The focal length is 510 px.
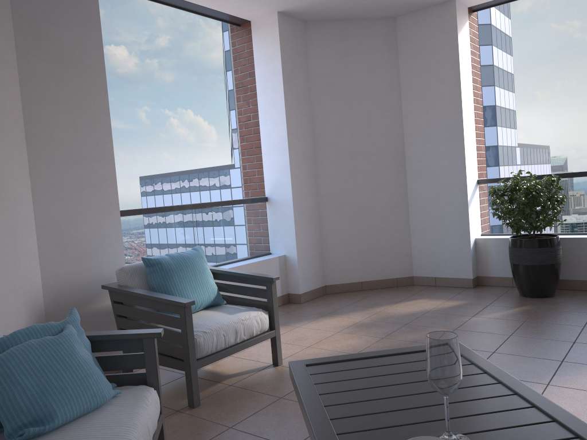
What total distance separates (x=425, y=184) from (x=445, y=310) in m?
1.54

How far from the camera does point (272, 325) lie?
3.35 meters

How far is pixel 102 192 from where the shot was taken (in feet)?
11.3

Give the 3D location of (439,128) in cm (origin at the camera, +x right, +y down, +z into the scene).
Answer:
(151, -95, 526)

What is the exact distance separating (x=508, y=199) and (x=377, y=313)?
1.64 meters

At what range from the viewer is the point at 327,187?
5429 millimetres

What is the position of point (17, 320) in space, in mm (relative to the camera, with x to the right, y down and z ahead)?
(-1478, 539, 2721)

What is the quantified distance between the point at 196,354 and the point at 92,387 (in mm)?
1038

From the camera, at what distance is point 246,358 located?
3.56 meters

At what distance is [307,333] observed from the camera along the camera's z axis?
4058 millimetres

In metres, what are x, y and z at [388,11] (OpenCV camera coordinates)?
(0.98, -2.15, 5.22)

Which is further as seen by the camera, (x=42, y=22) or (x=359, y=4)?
(x=359, y=4)

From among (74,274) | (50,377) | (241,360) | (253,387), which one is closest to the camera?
(50,377)

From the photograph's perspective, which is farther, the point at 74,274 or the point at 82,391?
the point at 74,274

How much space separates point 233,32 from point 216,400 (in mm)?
3878

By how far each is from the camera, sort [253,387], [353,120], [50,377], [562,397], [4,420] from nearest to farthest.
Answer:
1. [4,420]
2. [50,377]
3. [562,397]
4. [253,387]
5. [353,120]

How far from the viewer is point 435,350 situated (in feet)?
4.15

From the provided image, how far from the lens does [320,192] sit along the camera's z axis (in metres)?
5.42

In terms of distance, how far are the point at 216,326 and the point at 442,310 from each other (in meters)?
2.27

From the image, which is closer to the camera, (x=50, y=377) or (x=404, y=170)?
(x=50, y=377)

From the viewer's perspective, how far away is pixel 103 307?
3418mm

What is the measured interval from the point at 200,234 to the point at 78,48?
185cm

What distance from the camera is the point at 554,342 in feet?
11.1
